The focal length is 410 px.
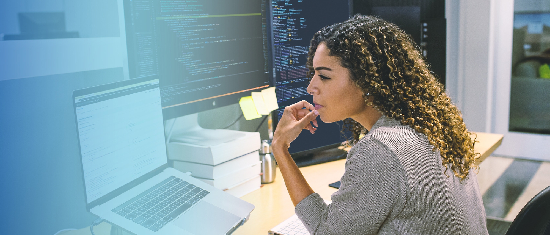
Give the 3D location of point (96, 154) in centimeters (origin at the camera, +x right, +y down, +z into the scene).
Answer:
(-24, 5, 55)

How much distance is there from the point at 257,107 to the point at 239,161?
24 cm

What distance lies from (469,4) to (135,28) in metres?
3.51

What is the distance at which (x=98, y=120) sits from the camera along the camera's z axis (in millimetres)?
587

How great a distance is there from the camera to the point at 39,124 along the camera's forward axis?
0.43 meters

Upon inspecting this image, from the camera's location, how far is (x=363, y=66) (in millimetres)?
888

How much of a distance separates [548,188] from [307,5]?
3.23ft

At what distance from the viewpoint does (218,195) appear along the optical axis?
3.14 feet

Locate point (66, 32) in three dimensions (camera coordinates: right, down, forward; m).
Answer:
(-0.18, -0.07, 0.35)

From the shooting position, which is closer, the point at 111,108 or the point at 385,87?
the point at 111,108

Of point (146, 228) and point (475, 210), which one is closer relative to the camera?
point (146, 228)

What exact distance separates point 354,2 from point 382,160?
1115 mm

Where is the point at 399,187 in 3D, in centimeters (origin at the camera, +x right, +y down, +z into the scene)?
(24, 13, 78)

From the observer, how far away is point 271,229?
1.04 metres

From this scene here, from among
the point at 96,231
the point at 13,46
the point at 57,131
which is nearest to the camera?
the point at 13,46

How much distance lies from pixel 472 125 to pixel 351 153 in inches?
123

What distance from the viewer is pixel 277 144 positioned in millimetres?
1040

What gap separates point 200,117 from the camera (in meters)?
1.33

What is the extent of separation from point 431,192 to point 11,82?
0.73 m

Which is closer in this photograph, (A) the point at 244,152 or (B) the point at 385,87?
(B) the point at 385,87

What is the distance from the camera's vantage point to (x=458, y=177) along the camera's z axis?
0.89 metres

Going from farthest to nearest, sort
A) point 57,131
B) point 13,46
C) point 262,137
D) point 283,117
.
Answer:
point 262,137, point 283,117, point 57,131, point 13,46

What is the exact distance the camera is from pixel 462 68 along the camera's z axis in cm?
354
